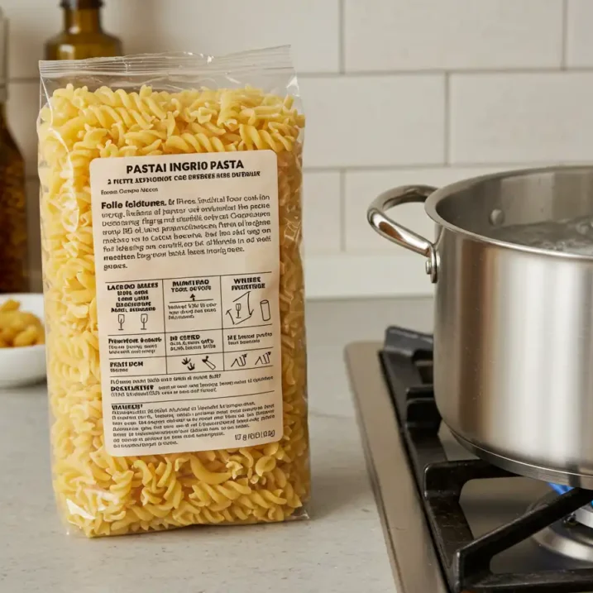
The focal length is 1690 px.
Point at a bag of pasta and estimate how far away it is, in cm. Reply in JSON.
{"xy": [174, 288], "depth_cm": 93.8}
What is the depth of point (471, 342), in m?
0.941
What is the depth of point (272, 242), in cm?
94.9
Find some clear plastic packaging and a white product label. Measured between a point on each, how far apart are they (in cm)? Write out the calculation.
Clear plastic packaging: pixel (71, 284), depth ≈ 94.0 cm
White product label: pixel (187, 301), depth ≈ 94.0 cm
Offset across the image ≈ 6.5 cm
Depth offset = 94.0 - 94.0 = 0.0 cm
Distance = √(offset across the image² + depth offset²) = √(6.5² + 0.0²) = 6.5 cm
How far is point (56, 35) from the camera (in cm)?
137.9
